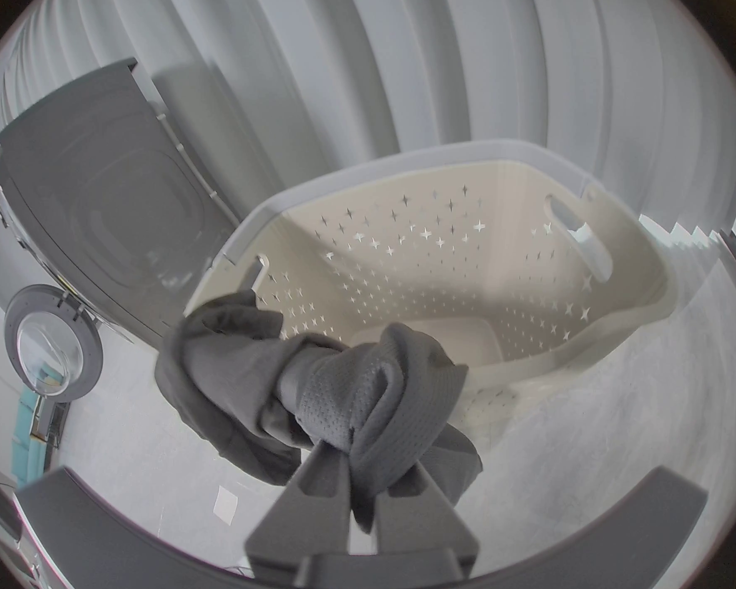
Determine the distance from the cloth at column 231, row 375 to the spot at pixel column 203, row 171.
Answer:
62.9 cm.
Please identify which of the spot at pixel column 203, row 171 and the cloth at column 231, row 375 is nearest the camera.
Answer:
The cloth at column 231, row 375.
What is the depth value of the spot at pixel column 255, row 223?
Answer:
26.7 cm.
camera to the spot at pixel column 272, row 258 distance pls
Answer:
29.3 cm.
